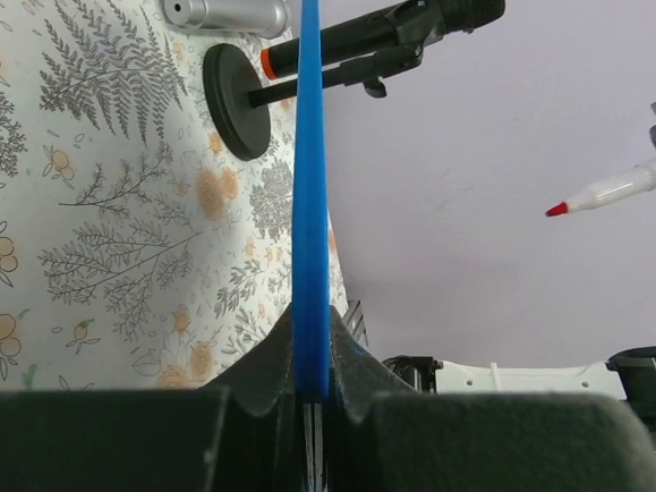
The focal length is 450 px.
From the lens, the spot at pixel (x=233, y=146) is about 43.1 centimetres away.
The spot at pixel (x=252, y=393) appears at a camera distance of 7.4 centimetres.
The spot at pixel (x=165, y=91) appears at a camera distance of 34.4 centimetres.
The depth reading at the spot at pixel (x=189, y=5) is 35.2 centimetres.
